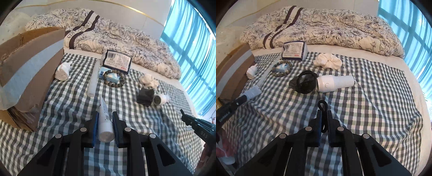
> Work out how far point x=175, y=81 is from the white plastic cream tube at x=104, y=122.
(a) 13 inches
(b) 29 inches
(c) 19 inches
(b)
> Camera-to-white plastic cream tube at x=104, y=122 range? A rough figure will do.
4 inches
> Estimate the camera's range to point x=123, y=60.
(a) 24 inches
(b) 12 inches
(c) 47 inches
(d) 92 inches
(b)
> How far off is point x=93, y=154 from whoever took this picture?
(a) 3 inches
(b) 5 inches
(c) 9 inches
(b)
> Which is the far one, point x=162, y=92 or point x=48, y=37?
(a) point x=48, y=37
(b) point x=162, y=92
(b)
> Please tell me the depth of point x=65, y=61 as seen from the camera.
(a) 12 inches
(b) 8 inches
(a)
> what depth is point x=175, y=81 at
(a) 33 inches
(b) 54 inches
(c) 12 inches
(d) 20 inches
(d)
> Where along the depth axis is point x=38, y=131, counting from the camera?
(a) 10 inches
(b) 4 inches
(b)
